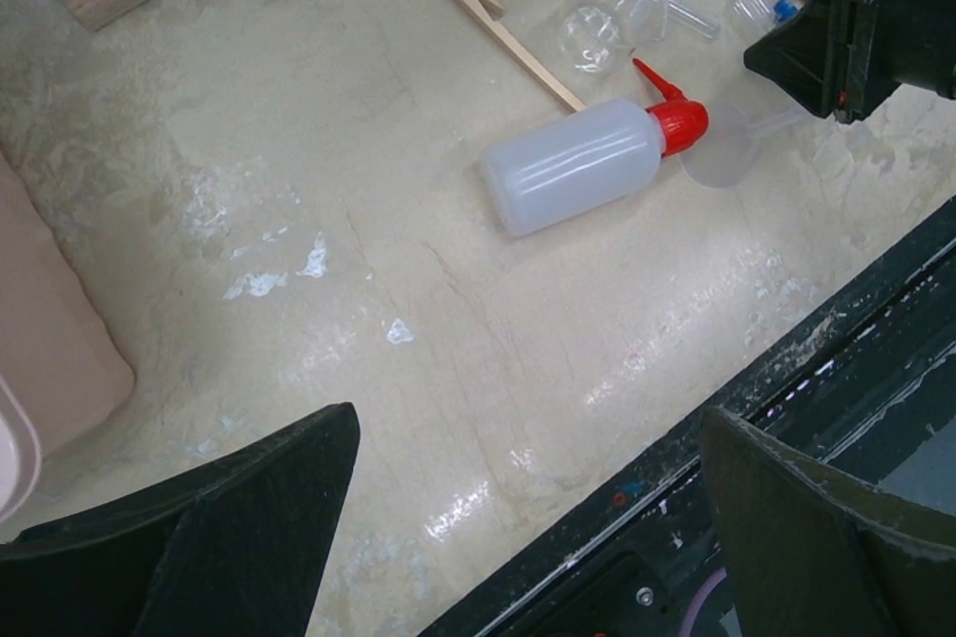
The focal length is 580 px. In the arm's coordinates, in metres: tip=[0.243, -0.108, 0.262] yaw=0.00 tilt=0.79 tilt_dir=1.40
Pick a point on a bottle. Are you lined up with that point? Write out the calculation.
Bottle: at (580, 162)
Spot straight below the gripper: (479, 334)
Offset right in the image ~ 0.058 m
Offset up in the image ~ 0.109 m
Image right, in the arm's axes = (cos(yaw), sin(yaw)) = (cos(0.00), sin(0.00)) = (1.000, 0.000)
Image up, in the arm's axes = (-sin(yaw), cos(yaw)) = (0.000, 1.000)
Move = offset right * image right + offset up * image up = 0.058 * (1.000, 0.000) + 0.109 * (0.000, 1.000) = (0.058, 0.109) m
Goal = tip + move = (0.243, -0.108) + (0.058, 0.109) = (0.301, 0.001) m
Distance to move = sqrt(0.058**2 + 0.109**2) = 0.123 m
Lined up (within 0.02 m)? 0.123 >= 0.02, so no
